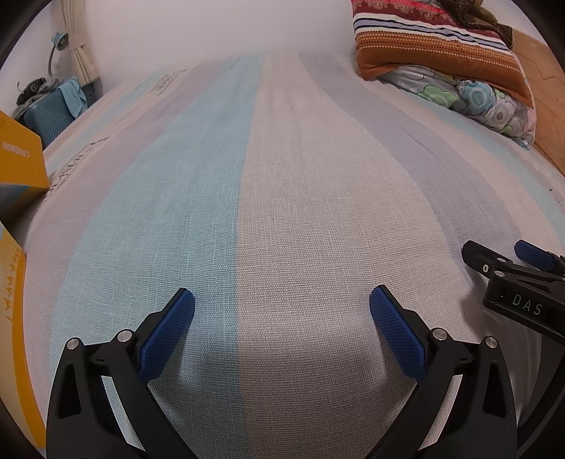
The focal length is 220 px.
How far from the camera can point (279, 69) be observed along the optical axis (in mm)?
564

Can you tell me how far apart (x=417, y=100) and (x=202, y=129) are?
581 mm

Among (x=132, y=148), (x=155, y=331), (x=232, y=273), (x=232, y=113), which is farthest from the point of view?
(x=232, y=113)

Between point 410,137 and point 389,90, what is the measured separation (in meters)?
0.40

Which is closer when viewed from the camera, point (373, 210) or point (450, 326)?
point (450, 326)

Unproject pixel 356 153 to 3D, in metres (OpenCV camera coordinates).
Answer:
(0.076, -0.079, 0.197)

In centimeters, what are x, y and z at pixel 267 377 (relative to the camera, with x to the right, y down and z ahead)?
(-0.6, 6.4, 7.9)

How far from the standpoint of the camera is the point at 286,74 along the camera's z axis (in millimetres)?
520

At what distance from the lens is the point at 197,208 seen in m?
0.15

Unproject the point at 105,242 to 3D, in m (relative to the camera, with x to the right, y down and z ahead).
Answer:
(-0.138, 0.008, 0.130)

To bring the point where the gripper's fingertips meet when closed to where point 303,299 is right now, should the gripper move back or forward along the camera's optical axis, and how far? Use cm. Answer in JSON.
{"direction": "back", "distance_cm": 2.8}

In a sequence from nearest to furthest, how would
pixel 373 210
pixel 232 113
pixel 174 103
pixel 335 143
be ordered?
pixel 373 210 < pixel 335 143 < pixel 232 113 < pixel 174 103

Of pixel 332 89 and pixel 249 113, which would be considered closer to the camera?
pixel 249 113

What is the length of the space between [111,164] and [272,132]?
22.8 cm

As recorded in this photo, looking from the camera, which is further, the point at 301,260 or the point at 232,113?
the point at 232,113

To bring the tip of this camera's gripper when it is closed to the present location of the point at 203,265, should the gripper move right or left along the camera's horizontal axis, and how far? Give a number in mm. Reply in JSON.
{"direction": "left", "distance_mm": 43}

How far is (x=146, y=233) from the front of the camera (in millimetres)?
134

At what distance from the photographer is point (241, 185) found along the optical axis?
16.3 centimetres

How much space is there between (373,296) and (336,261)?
0.03 metres

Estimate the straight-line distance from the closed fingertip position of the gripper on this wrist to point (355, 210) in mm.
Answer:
73

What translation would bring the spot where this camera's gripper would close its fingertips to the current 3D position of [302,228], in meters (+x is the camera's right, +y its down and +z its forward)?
(0.013, -0.037, 0.002)

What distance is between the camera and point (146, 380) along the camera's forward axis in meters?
0.05

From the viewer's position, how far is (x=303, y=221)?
0.447 feet

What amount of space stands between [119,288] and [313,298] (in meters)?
0.12

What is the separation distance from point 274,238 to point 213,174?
0.09 metres

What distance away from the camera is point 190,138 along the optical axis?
0.24 meters

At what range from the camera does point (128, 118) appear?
402mm
